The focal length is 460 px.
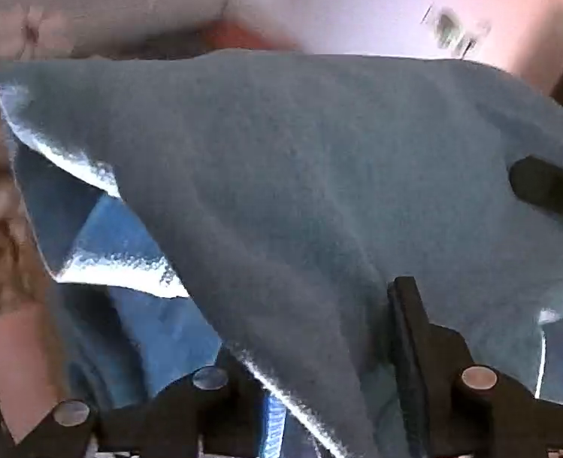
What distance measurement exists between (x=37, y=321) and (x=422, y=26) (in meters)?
1.712

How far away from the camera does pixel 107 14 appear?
62.7 cm

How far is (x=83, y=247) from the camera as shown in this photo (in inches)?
5.44

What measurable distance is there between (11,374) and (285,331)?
226 mm

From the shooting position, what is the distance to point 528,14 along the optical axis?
1330mm

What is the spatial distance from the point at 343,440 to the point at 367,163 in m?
0.086

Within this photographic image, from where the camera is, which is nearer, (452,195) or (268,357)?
(268,357)

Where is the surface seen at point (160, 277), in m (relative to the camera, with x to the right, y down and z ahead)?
(-0.037, 0.015, 0.139)

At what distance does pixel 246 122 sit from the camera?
13.1 cm

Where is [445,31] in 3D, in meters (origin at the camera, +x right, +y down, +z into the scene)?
(0.612, -0.738, 1.546)

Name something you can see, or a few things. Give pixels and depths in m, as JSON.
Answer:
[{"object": "light blue fleece garment", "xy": [297, 180], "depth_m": 0.129}]

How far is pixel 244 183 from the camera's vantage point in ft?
0.407

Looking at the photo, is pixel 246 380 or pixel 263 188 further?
pixel 263 188

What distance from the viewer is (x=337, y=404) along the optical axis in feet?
0.328

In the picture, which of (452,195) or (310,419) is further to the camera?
(452,195)

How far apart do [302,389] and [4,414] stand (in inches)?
9.49

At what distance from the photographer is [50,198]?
137 mm

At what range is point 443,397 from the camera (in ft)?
0.261
